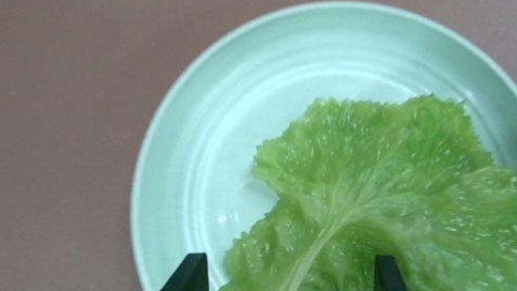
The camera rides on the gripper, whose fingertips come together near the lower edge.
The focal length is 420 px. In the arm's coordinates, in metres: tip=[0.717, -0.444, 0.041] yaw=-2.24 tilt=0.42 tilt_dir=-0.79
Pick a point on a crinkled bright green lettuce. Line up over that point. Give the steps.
Crinkled bright green lettuce: at (370, 178)
Going straight down, the gripper lands at: (290, 288)
Gap right in the image ≈ 0.038 m
Gap up in the image ≈ 0.048 m
Image right, in the arm's axes = (cos(yaw), sin(yaw)) = (cos(-2.24), sin(-2.24)) = (-0.620, -0.784)
Image up, in the arm's axes = (-sin(yaw), cos(yaw)) = (0.784, -0.620)
Move = gap right × image right + gap up × image up = 0.038 × (-0.620, -0.784) + 0.048 × (0.784, -0.620) = (0.014, -0.060) m
Target = tip + move = (0.717, -0.444) + (0.014, -0.060) = (0.731, -0.504) m
Length of the move = √(0.014² + (-0.060)²) = 0.062 m
Lined up before the move (within 0.02 m)? 0.062 ≥ 0.02, so no
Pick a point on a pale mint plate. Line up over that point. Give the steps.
Pale mint plate: at (197, 196)
Going straight down, the gripper lands at: (290, 288)
Gap right in the image ≈ -0.045 m
Gap up in the image ≈ 0.042 m
Image right, in the arm's axes = (cos(yaw), sin(yaw)) = (cos(-2.24), sin(-2.24)) = (-0.620, -0.784)
Image up, in the arm's axes = (-sin(yaw), cos(yaw)) = (0.784, -0.620)
Move = gap right × image right + gap up × image up = -0.045 × (-0.620, -0.784) + 0.042 × (0.784, -0.620) = (0.061, 0.009) m
Target = tip + move = (0.717, -0.444) + (0.061, 0.009) = (0.778, -0.435) m
Length of the move = √(0.061² + 0.009²) = 0.062 m
Lined up before the move (within 0.02 m)? 0.062 ≥ 0.02, so no
